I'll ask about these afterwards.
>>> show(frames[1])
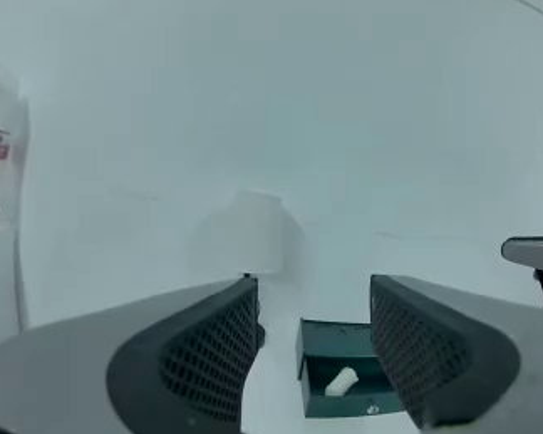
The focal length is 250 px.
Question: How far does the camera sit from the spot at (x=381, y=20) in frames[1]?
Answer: Roughly 61.5 cm

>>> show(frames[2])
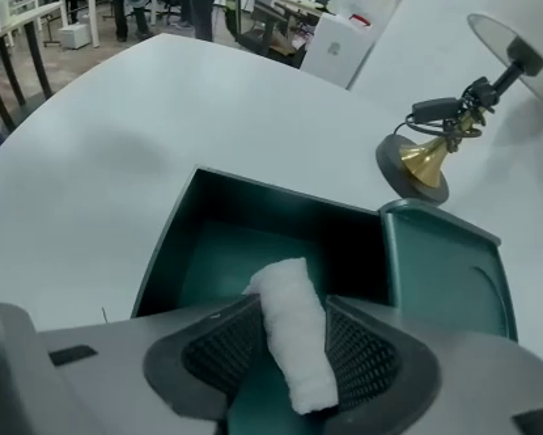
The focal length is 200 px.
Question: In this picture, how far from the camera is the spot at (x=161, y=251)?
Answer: Roughly 8.8 cm

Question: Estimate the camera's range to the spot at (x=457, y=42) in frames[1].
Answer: Roughly 59.4 cm

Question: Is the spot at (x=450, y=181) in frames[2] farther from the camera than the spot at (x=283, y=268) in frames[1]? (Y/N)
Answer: N

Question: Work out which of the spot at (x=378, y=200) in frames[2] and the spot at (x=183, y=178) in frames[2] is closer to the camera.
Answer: The spot at (x=183, y=178) in frames[2]

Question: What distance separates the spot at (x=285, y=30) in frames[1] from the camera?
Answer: Roughly 65.2 cm

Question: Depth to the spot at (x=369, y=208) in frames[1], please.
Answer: Roughly 70.0 cm

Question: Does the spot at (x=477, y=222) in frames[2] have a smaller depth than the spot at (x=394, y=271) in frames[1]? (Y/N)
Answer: Y

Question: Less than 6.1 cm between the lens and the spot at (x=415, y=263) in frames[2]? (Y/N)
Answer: N

